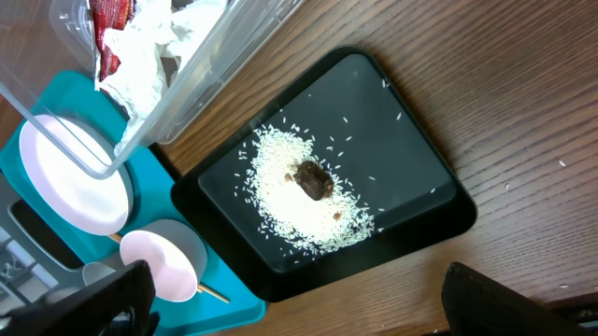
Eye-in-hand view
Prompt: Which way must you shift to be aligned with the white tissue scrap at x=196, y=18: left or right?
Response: left

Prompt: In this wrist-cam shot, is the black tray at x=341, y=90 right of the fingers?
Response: Yep.

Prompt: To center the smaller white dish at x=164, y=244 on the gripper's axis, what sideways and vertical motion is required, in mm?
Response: 165 left / 172 down

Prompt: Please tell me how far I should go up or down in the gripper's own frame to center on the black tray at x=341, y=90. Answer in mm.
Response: 21 up

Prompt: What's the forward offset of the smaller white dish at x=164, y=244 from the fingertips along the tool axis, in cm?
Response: 22.8

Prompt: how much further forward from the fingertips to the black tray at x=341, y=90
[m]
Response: 0.205

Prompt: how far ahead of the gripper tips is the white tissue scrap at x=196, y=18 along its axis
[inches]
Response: 8.6

